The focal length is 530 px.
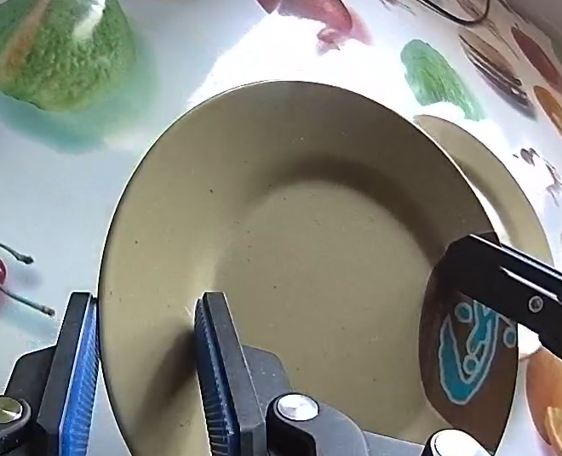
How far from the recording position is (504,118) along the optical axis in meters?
0.40

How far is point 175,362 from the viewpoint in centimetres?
11.9

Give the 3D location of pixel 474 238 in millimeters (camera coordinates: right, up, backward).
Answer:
(69, -5, -177)

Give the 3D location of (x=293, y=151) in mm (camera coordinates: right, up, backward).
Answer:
(4, 23, -157)

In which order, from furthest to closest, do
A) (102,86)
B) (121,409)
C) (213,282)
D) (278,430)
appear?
(102,86) > (213,282) > (121,409) > (278,430)

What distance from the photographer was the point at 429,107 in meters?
0.34

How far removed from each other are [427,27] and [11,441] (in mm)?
436

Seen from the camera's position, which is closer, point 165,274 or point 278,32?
point 165,274

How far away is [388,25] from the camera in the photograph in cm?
37.6

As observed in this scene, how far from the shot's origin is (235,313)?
13.9cm

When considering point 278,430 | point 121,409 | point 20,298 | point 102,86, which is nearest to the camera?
point 278,430

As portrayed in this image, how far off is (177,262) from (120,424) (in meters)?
0.04

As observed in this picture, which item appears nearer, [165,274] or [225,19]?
[165,274]

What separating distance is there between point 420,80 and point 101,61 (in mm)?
230

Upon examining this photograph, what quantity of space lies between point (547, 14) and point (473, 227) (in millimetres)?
623

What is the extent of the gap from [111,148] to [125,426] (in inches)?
5.05

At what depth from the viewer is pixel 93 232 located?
0.598ft

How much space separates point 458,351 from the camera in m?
0.17

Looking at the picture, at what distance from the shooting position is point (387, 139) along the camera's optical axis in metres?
0.17

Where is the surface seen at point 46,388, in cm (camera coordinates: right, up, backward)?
(-3.8, -2.8, -8.0)

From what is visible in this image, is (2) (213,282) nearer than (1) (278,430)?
No

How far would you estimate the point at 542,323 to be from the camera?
0.485ft

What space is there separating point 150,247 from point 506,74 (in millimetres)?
451
